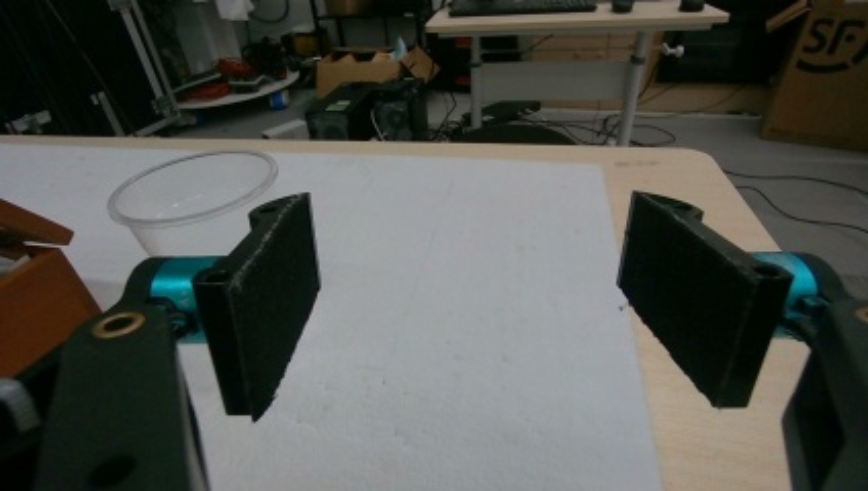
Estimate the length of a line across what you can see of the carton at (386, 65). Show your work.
Real size ≈ 66.2 cm
Opposite edges: (319, 75), (428, 59)
Apparent size = √((428 - 319)² + (75 - 59)²) = 110 px
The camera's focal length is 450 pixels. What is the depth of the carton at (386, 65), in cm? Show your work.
Distance = focal length × real size / apparent size = 450 × 66.2 / 110 = 270.8 cm
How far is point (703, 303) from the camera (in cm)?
8.2
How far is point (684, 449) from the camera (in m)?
0.18
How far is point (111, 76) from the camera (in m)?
1.94
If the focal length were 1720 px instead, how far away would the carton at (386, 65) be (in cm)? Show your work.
Distance = focal length × real size / apparent size = 1720 × 66.2 / 110 = 1035.1 cm
